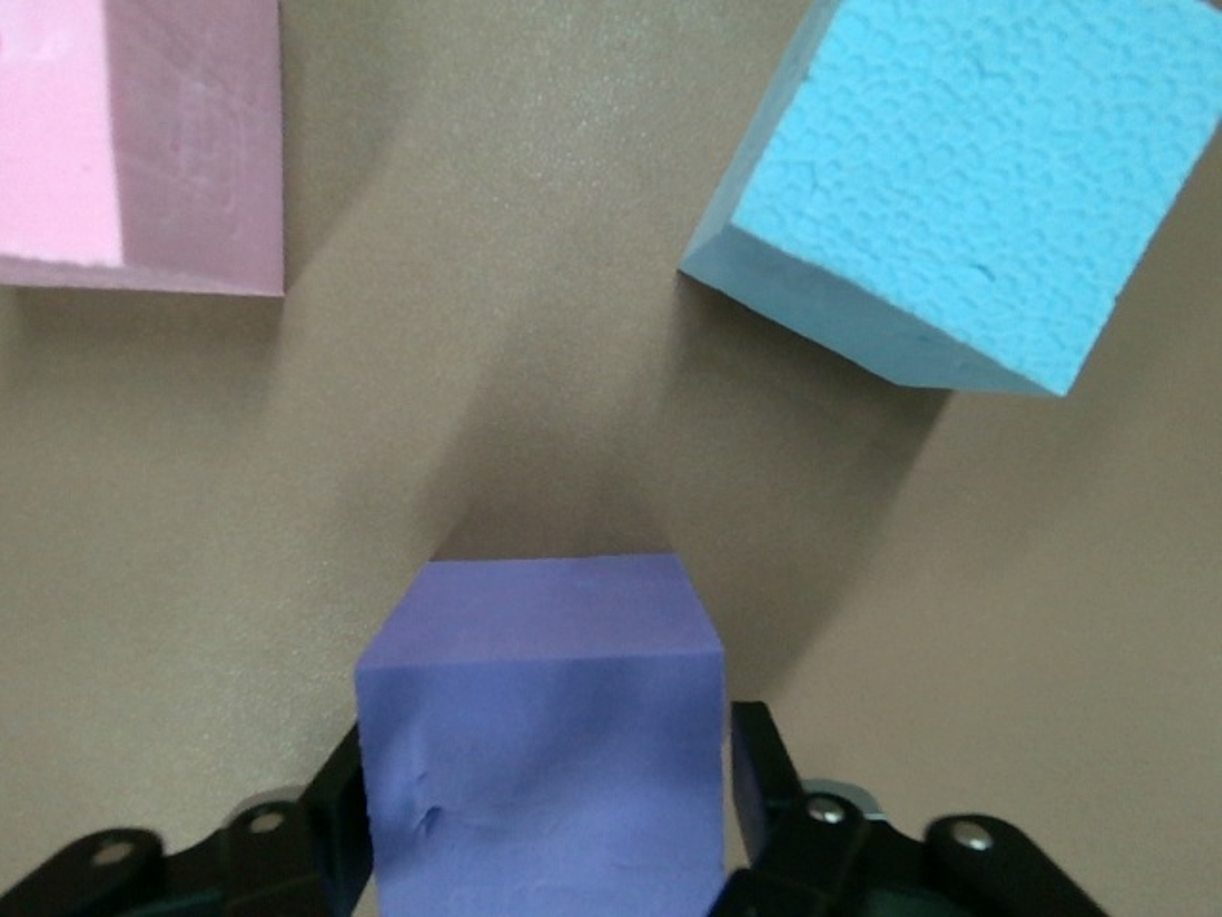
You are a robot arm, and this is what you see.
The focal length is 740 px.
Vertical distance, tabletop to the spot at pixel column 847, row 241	6.1 centimetres
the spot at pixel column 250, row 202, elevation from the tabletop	1.6 centimetres
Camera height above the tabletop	17.1 centimetres
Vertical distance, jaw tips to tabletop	1.7 centimetres
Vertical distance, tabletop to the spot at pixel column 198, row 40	3.4 centimetres
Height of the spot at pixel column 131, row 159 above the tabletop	5.5 centimetres
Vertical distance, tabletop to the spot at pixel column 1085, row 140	6.1 centimetres
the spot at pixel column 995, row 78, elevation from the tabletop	6.1 centimetres
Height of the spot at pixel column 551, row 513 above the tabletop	0.0 centimetres
